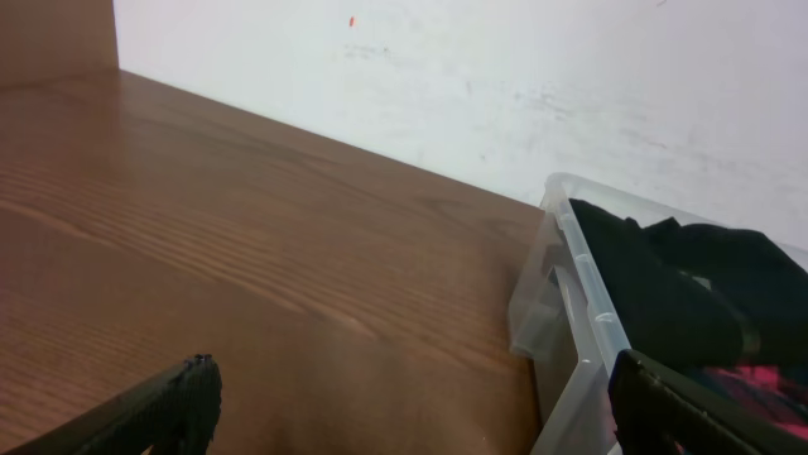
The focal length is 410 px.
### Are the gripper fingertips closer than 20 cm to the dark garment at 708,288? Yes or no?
no

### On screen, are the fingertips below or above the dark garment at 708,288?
below

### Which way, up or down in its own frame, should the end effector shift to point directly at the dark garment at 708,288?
down

